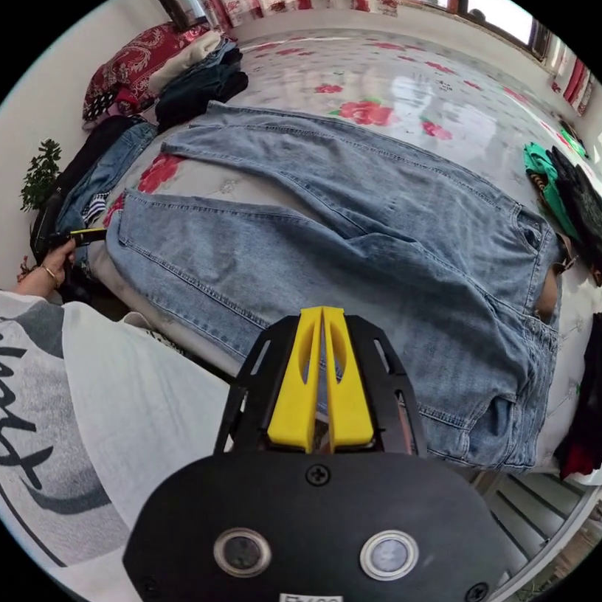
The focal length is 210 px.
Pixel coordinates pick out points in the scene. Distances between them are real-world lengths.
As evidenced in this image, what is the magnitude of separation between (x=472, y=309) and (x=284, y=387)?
27.3cm

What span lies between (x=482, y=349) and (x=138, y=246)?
69.7cm

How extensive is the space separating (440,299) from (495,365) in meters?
0.13

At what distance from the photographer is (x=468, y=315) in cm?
21.8

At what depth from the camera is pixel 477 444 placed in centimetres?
17.7

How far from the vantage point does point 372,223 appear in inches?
11.48

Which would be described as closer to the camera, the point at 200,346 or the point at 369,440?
the point at 369,440

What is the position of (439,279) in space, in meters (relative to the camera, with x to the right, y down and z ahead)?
(0.175, -0.030, 0.228)

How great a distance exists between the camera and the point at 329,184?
0.33 meters

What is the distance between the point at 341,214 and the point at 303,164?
0.514 feet

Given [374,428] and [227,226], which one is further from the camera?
[227,226]

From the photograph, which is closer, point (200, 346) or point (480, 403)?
point (480, 403)

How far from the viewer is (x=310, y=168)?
1.186 ft

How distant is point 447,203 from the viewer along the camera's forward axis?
0.27 metres

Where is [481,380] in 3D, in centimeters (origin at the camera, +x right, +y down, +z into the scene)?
(24.7, 10.5, 20.4)

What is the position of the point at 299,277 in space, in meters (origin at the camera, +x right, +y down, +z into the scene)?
(-0.002, -0.035, 0.308)

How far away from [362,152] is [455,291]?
327mm

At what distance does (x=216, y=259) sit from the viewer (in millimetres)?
342

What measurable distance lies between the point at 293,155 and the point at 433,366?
45.9 centimetres

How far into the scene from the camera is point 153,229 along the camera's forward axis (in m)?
0.41

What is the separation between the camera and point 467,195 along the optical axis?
0.27 metres

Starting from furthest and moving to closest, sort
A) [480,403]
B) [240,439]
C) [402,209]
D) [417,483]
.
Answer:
[402,209]
[480,403]
[240,439]
[417,483]

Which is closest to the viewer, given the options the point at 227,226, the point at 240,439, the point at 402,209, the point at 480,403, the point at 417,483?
the point at 417,483
